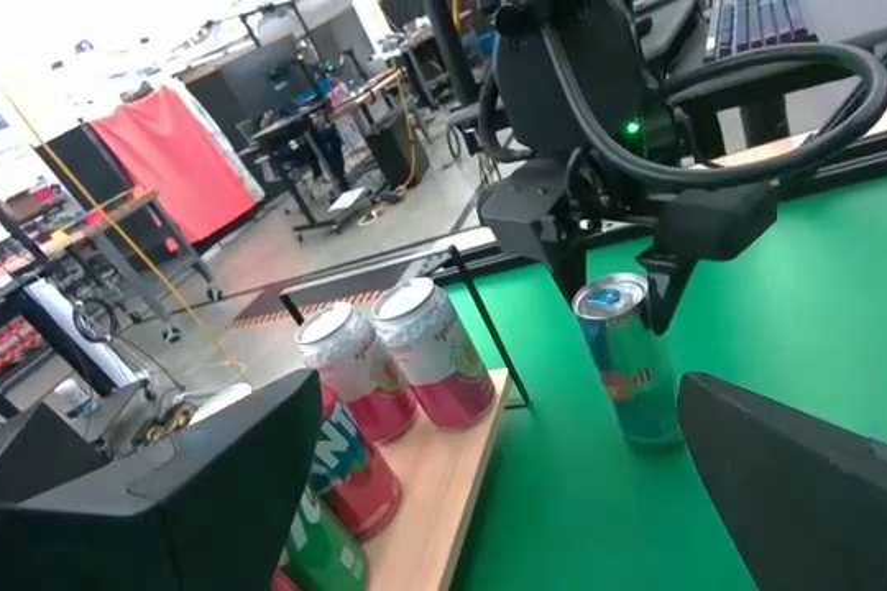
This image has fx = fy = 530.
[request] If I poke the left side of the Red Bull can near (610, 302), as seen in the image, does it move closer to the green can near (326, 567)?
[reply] no
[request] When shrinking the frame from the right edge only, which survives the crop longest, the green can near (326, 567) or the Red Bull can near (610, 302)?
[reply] the green can
